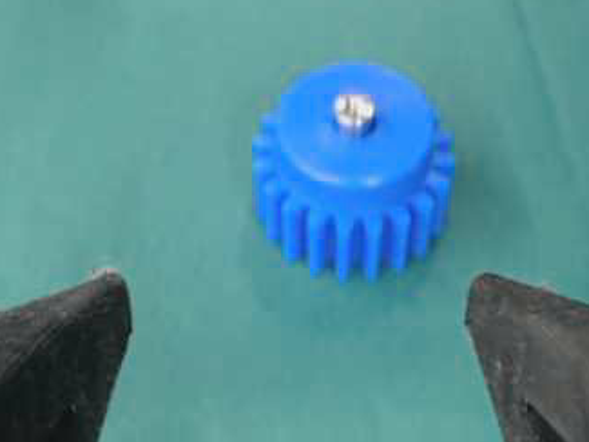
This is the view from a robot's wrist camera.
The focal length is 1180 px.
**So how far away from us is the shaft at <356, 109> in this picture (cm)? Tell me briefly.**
The range from the camera to the shaft at <356, 109> is 36.2 cm.

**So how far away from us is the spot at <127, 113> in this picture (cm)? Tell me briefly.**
The range from the camera to the spot at <127, 113> is 42.3 cm.

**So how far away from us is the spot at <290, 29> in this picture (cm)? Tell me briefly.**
The range from the camera to the spot at <290, 29> is 44.6 cm.

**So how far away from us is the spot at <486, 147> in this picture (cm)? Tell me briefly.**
The range from the camera to the spot at <486, 147> is 41.5 cm.

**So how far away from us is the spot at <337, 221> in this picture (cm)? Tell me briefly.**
The range from the camera to the spot at <337, 221> is 36.3 cm.

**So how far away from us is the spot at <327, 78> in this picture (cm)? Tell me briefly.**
The range from the camera to the spot at <327, 78> is 37.5 cm.

